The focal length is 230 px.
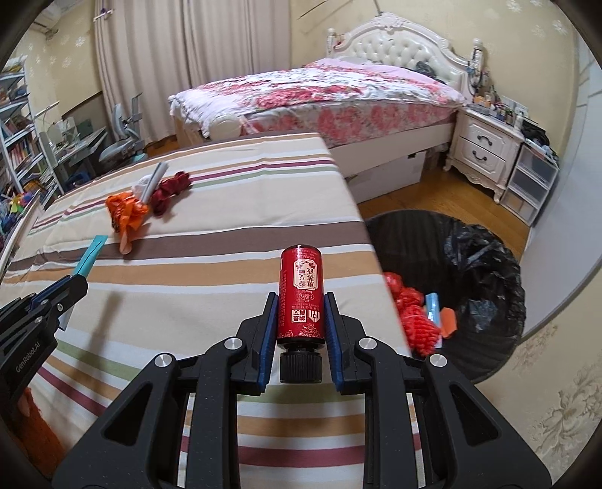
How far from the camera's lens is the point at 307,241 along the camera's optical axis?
0.196 metres

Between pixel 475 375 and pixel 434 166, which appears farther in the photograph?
pixel 434 166

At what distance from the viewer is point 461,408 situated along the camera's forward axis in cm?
4.6

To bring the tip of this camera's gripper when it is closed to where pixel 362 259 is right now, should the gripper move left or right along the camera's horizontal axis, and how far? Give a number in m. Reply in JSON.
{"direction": "right", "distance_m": 0.046}

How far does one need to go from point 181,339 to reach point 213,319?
0.029 metres

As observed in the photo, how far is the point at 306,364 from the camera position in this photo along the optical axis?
0.093 meters

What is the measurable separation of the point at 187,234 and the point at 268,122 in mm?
554

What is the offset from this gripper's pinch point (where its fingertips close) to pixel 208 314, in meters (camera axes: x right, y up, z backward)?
(-0.068, -0.015, -0.022)

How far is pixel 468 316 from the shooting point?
0.268 meters

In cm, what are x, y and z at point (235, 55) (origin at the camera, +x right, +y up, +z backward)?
(-81.7, 230.8, -208.9)

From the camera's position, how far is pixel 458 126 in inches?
48.65

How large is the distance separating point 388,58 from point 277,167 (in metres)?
2.357

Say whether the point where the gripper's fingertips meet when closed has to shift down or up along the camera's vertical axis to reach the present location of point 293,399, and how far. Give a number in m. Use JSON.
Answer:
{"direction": "down", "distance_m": 0.052}

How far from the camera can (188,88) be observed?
6.677 ft

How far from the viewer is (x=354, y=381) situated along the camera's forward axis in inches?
2.54

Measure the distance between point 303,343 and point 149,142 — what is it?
311.4 centimetres

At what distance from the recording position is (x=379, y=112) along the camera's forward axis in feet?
2.805

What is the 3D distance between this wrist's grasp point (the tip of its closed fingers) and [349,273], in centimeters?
5.5

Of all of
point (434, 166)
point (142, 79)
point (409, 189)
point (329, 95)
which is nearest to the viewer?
point (329, 95)

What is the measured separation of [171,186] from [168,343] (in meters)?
0.194

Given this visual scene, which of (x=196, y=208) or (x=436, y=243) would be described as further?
(x=436, y=243)

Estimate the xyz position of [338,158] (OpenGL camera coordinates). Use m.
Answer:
(0.149, 0.344, -0.905)

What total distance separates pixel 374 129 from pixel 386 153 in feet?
0.633

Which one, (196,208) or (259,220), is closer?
(259,220)

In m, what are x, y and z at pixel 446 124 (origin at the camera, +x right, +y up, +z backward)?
(0.995, 0.812, -1.218)

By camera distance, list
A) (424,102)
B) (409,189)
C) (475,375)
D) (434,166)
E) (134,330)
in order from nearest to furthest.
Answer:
(134,330), (475,375), (424,102), (409,189), (434,166)

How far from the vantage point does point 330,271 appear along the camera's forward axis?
172 millimetres
